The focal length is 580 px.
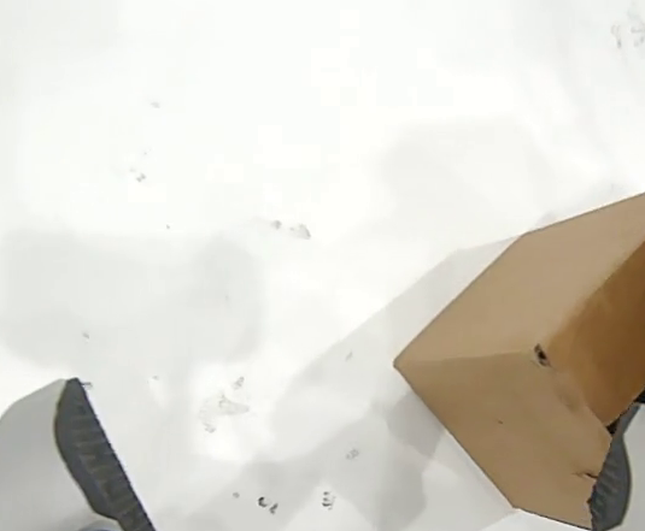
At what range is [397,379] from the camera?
8.05 inches

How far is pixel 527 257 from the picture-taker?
0.200 meters

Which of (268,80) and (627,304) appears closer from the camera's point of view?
(627,304)

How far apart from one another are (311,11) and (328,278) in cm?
9.0

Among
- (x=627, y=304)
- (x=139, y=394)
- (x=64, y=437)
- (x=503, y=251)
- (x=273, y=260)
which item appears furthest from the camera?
(x=503, y=251)

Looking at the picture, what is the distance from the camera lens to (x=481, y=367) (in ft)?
0.524

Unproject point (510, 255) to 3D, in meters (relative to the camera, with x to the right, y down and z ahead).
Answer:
(0.070, -0.004, 0.216)

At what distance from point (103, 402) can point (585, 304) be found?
0.138 m

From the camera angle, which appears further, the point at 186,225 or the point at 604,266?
the point at 186,225

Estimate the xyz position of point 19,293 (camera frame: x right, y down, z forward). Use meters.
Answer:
(-0.084, 0.008, 0.172)

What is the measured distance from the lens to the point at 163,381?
179 millimetres

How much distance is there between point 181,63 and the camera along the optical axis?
200 millimetres

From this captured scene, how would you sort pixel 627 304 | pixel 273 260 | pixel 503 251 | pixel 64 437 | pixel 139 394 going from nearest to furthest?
pixel 64 437, pixel 627 304, pixel 139 394, pixel 273 260, pixel 503 251

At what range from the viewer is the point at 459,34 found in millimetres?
239

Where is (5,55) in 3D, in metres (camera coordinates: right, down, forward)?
(-0.087, -0.056, 0.184)

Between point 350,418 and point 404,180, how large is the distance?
3.49 inches

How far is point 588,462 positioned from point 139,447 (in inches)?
5.24

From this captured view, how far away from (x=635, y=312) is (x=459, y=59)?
131 millimetres

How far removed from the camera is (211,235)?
0.193 m

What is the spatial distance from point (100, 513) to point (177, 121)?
14.0 centimetres

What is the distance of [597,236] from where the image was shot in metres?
0.172

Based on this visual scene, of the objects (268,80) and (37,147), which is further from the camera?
(268,80)

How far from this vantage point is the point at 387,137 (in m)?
0.221
